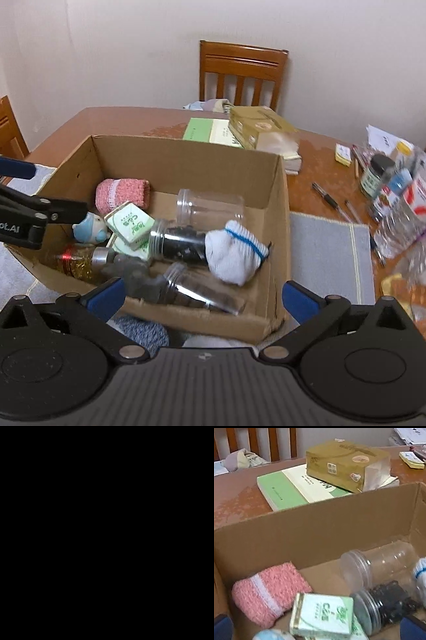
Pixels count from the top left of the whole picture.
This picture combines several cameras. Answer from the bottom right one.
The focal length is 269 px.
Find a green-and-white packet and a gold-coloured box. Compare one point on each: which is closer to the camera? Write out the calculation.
Green-and-white packet: pixel (323, 615), depth ≈ 27.3 cm
Gold-coloured box: pixel (345, 463), depth ≈ 42.6 cm
Depths: 27.3 < 42.6
Closer: green-and-white packet
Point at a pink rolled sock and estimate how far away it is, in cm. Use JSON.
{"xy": [269, 596], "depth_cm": 29.6}
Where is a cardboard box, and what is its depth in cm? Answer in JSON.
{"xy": [305, 528], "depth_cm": 31.5}
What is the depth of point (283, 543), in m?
0.320
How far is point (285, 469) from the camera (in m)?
0.526
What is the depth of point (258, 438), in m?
1.014
